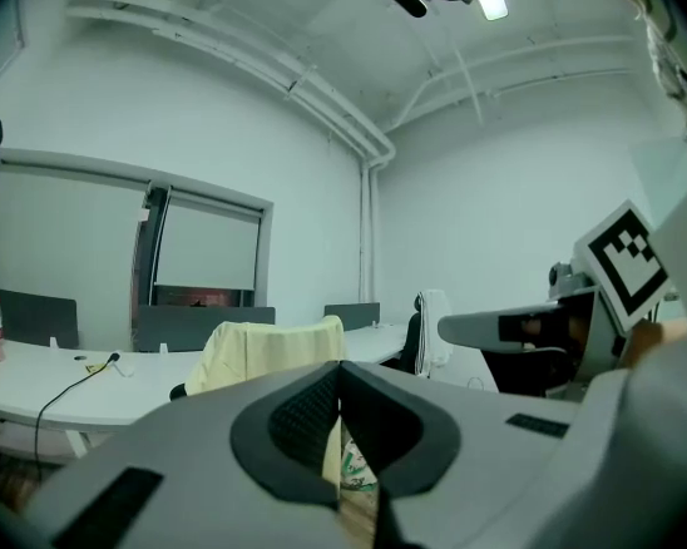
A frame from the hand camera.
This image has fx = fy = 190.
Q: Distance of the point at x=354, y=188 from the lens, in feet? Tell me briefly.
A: Maybe 6.8ft.
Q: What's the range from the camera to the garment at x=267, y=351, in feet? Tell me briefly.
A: About 1.1ft from the camera.
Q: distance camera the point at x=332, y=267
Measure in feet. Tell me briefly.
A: 5.7ft, roughly.
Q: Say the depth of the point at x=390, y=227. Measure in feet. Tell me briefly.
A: Close to 7.1ft.
